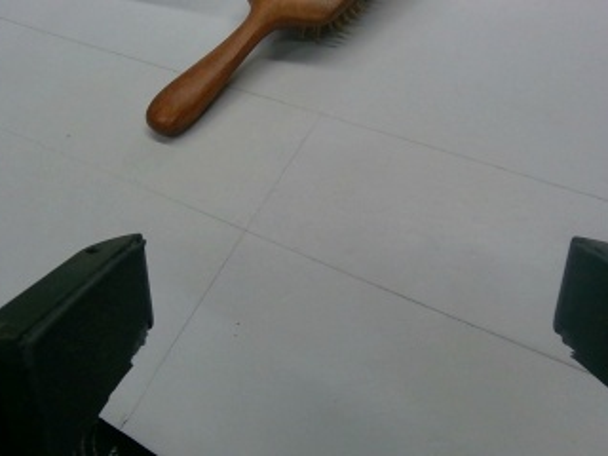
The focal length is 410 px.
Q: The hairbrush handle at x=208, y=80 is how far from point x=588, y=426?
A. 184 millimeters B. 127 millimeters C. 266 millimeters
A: C
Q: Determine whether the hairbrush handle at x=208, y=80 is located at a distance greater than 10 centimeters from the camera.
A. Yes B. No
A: A
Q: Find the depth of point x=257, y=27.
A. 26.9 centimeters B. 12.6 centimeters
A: A
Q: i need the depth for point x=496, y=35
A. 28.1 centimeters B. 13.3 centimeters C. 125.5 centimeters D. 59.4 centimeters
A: A
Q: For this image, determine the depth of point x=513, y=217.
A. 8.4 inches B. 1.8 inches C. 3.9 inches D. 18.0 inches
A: A
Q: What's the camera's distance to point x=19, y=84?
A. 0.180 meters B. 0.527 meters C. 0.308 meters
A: C
